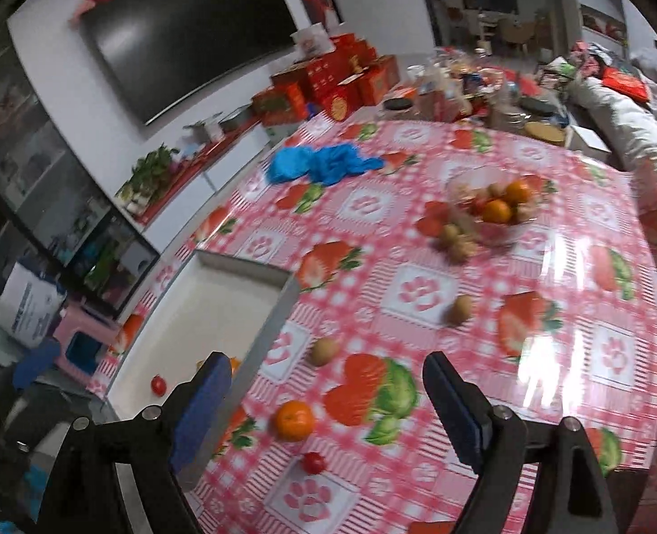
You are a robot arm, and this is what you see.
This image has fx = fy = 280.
Looking at the shallow white tray at (225, 307) and the surface at (473, 350), the one further back is the shallow white tray at (225, 307).
Seen from the camera, the strawberry-print tablecloth at (557, 290) lies at a depth of 0.24 metres.
The distance separating the shallow white tray at (225, 307) and the strawberry-print tablecloth at (557, 290) is roughly 0.42 metres.
The distance from the camera to the small tomato at (314, 462) is 0.20 metres.
The distance between the lens and the surface at (324, 213) is 0.43 metres.
Of the surface at (214, 147) and the surface at (356, 182), the one farther from the camera is the surface at (214, 147).
The range from the camera to the surface at (394, 244) is 0.35 metres.
The depth of the surface at (435, 102) exceeds that of the surface at (244, 193) by 0.13 metres.
